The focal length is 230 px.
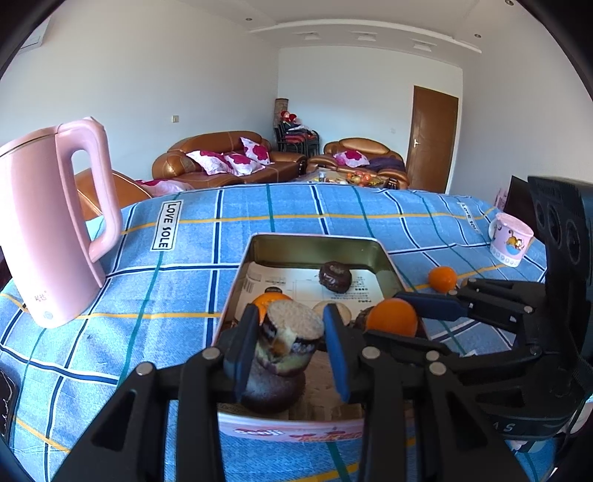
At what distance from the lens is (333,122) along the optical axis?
3.611 metres

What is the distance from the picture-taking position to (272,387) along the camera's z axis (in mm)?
114

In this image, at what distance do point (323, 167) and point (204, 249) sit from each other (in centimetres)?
320.4

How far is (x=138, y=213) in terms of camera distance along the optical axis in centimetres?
30.3

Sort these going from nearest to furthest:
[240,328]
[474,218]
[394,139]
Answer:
[240,328] → [474,218] → [394,139]

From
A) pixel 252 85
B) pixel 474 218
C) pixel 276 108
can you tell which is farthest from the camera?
pixel 276 108

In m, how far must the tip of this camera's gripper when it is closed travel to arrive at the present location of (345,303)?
0.114

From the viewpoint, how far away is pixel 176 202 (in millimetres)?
321

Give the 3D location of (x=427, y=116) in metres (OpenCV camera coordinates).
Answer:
(2.448, -2.445, 2.937)

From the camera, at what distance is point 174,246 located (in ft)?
0.910

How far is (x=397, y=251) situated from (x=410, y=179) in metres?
4.115

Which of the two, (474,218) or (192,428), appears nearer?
(192,428)

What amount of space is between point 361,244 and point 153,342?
243 mm

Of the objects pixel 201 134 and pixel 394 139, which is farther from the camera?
pixel 394 139

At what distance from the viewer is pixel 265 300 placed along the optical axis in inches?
6.99

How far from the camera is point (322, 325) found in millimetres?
112

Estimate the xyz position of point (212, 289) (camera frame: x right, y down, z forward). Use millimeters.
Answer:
(-84, 39, 236)

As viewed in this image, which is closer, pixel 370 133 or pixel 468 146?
pixel 468 146

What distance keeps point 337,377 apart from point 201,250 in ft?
0.814

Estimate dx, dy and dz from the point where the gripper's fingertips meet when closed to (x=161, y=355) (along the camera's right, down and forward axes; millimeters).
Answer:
(-108, 51, 24)

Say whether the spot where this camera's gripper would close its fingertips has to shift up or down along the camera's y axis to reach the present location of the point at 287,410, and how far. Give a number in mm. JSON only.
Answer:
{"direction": "down", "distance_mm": 74}

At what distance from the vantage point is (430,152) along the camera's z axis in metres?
3.233

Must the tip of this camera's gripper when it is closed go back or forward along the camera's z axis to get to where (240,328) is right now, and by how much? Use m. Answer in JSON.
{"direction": "back", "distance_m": 0.036}

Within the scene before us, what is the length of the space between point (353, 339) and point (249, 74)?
13.356ft

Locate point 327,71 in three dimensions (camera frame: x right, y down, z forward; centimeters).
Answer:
(70.4, -336.7, 315.1)

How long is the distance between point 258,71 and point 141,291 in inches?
165.22

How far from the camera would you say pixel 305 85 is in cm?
343.5
